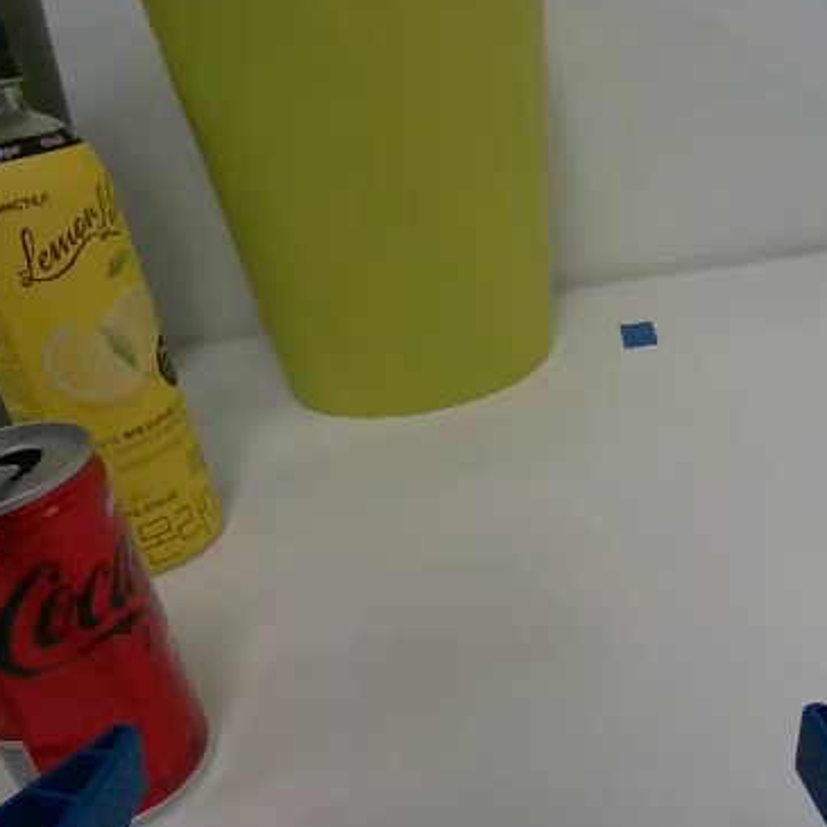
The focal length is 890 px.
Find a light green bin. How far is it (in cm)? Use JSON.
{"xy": [372, 121], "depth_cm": 38.8}
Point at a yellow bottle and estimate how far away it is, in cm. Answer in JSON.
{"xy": [28, 232], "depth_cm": 29.3}
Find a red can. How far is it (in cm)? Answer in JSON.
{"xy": [39, 599], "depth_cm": 20.7}
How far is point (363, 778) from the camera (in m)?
0.251
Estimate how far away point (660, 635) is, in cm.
28.5
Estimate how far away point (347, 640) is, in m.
0.308
